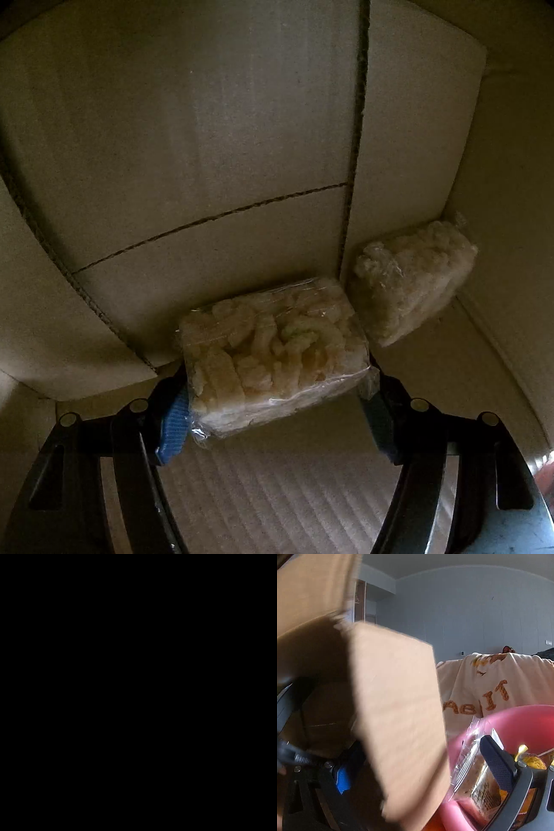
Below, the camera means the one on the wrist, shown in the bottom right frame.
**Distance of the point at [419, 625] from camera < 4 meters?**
Yes

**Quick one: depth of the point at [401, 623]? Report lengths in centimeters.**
265 centimeters

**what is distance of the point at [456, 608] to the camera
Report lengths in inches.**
80 inches

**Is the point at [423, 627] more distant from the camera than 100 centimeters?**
Yes

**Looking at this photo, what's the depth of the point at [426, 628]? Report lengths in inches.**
96 inches

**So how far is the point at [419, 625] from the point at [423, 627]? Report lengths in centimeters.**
11 centimeters

